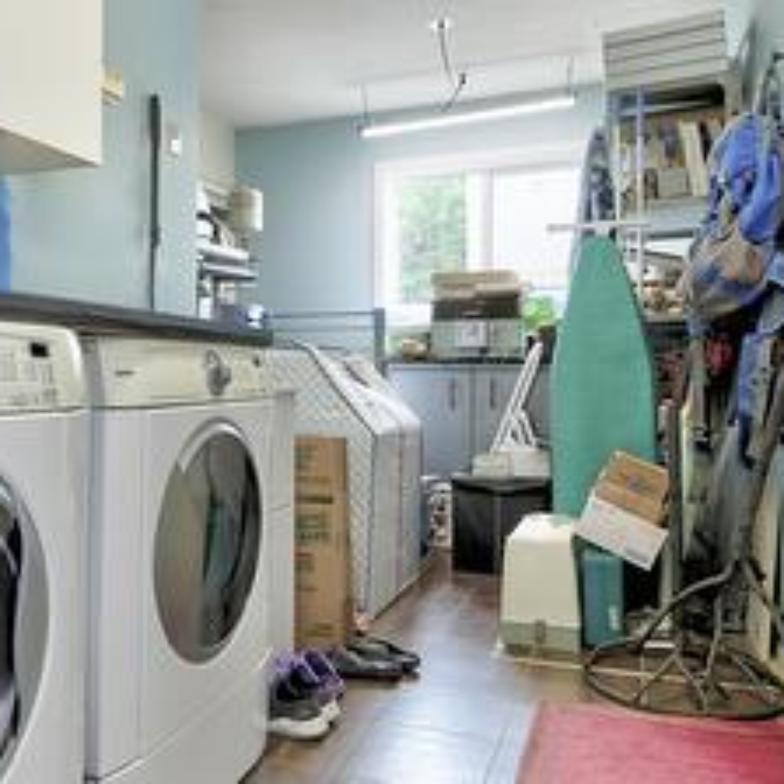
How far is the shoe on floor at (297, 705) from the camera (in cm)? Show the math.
Edges: (268, 715), (334, 715)
Real size parallel to the image plane ≈ 15.9 cm
Apparent size = 334 − 268 = 66 px
Focal length ≈ 830 px
Depth = focal length × real size / apparent size = 830 × 15.9 / 66 = 200.0 cm
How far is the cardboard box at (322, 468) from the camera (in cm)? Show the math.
Edges: (321, 434), (321, 502)
Real size parallel to the image plane ≈ 21.3 cm
Apparent size = 502 − 434 = 68 px
Depth = focal length × real size / apparent size = 830 × 21.3 / 68 = 260.0 cm
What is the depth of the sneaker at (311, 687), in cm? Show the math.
Edges: (274, 684), (342, 683)
Real size parallel to the image plane ≈ 17.2 cm
Apparent size = √((342 − 274)² + (684 − 683)²) = 68 px
Depth = focal length × real size / apparent size = 830 × 17.2 / 68 = 209.9 cm
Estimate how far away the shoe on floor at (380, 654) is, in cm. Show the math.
Edges: (353, 636), (419, 669)
Real size parallel to the image plane ≈ 21.9 cm
Apparent size = √((419 − 353)² + (669 − 636)²) = 74 px
Depth = focal length × real size / apparent size = 830 × 21.9 / 74 = 245.6 cm
